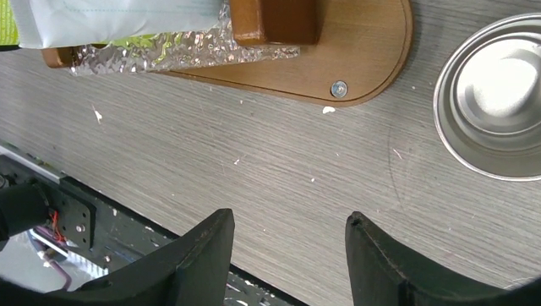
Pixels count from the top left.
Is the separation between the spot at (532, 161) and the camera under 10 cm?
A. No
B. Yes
A
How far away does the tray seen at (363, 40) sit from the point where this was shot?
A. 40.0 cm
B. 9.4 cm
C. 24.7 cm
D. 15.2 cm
C
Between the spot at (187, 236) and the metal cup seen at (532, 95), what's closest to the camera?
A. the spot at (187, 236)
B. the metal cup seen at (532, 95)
A
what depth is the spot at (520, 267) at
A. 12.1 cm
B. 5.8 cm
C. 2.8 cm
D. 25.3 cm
D
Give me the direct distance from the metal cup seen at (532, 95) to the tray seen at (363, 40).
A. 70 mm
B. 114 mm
B
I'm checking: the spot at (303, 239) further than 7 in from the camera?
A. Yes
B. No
A
